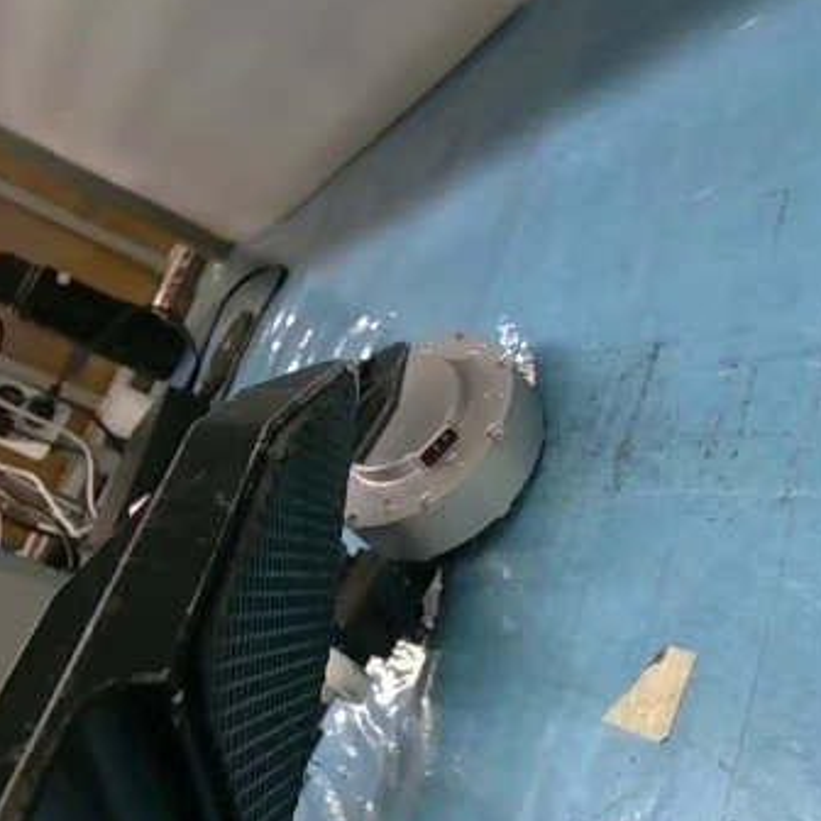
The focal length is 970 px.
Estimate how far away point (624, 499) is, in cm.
31.4
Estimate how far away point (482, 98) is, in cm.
65.0
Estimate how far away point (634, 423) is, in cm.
32.9
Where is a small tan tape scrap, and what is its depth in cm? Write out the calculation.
Pixel: (646, 712)
Edges: (634, 731), (668, 647)
Apparent size = sqrt((668 - 634)^2 + (731 - 647)^2) = 91 px
Physical size: about 2.4 cm
Distance from the camera = focal length * physical size / apparent size = 970 * 2.4 / 91 = 25.6 cm
